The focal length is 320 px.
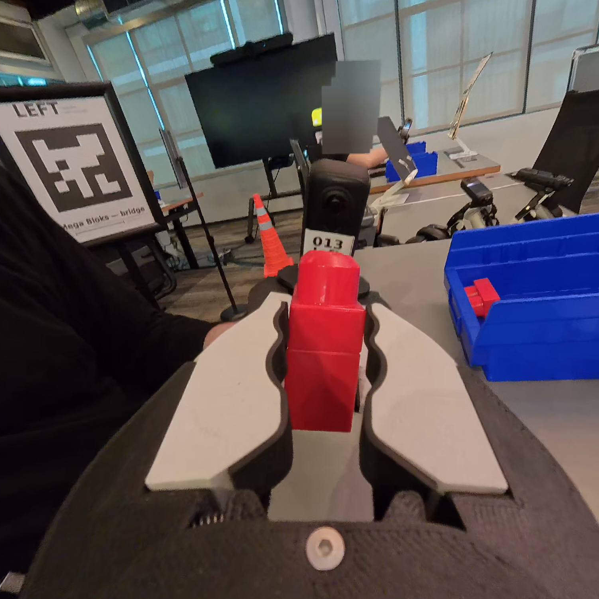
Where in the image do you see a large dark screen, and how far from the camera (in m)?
(261, 99), 3.746 m

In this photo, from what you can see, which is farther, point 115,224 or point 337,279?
point 115,224

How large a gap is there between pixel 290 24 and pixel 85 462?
5367 millimetres

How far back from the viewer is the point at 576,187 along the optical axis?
96.2cm

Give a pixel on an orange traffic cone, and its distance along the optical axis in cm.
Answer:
(270, 240), 294.2 cm

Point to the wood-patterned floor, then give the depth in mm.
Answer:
[199, 285], 3239 mm

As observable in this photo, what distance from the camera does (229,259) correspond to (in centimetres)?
375.0

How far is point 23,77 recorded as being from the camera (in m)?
4.597

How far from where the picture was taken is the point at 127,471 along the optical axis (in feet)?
0.214

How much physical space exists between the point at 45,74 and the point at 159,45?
1.518m

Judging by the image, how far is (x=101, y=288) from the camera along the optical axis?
1.171 feet

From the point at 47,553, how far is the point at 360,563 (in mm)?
51

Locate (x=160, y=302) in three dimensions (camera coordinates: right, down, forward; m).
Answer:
(-1.232, 0.053, 3.016)

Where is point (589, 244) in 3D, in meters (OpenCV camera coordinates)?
(0.380, -0.070, 0.395)

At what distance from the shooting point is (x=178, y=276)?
3.667 meters

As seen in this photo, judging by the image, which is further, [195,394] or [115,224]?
[115,224]

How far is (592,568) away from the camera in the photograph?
44mm

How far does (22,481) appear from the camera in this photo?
0.221 m

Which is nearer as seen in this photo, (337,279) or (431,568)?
(431,568)

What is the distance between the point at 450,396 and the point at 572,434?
263 millimetres
